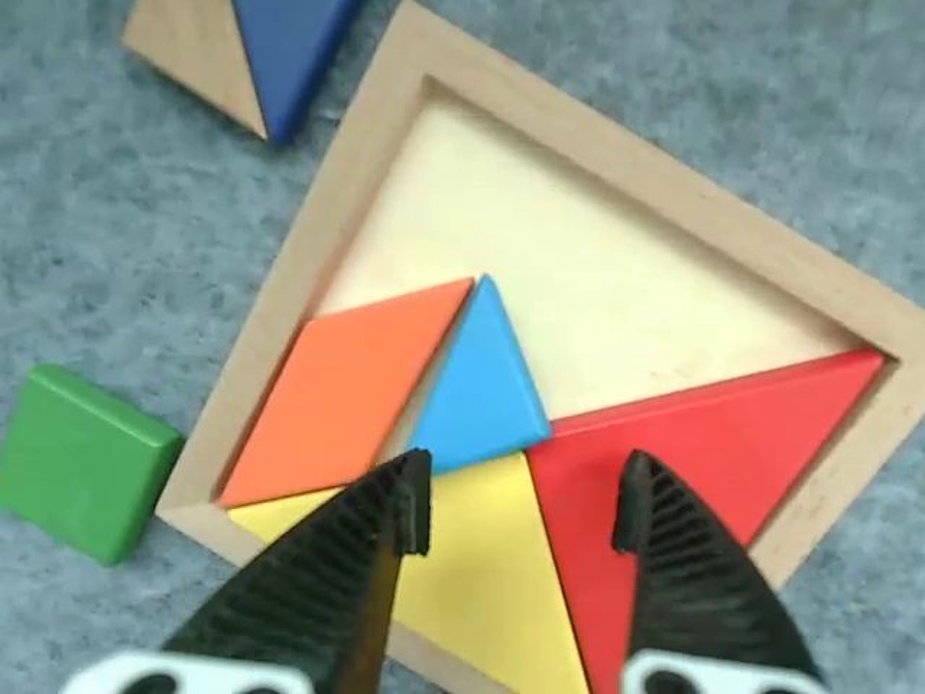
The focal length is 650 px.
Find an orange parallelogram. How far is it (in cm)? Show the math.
Location: (347, 382)
Edge pixels: (287, 357), (396, 420)
Size in pixels = √((396 - 287)² + (420 - 357)²) = 126 px
True size ≈ 2.6 cm
Distance = focal length × true size / size in pixels = 650 × 2.6 / 126 = 13.4 cm
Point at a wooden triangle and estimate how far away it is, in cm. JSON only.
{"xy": [195, 45], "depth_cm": 12.3}
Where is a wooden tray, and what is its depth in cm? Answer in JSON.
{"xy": [347, 187], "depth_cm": 12.5}
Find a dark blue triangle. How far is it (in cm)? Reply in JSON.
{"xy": [298, 51], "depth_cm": 12.1}
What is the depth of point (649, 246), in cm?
12.6
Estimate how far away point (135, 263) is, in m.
0.144
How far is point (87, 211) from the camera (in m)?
0.142
